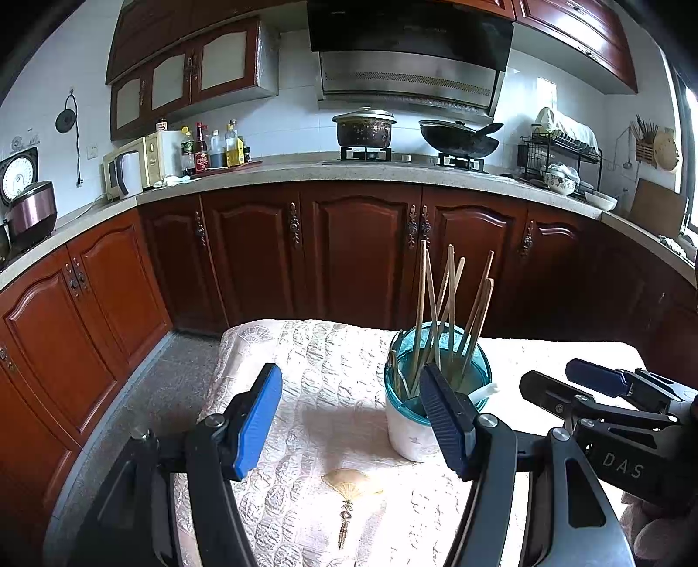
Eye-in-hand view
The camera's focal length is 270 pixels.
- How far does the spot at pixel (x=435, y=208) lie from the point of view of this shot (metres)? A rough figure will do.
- It's roughly 0.82 metres from the lens.
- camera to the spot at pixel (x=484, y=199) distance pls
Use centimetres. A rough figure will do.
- Roughly 77 centimetres.
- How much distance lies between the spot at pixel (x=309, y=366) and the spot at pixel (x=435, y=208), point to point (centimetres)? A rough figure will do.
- It comes to 67 centimetres.
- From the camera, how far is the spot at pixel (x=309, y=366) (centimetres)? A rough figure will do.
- It's about 40 centimetres away.
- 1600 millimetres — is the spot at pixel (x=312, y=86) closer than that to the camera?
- yes
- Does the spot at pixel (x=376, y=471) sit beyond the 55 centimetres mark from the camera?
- no
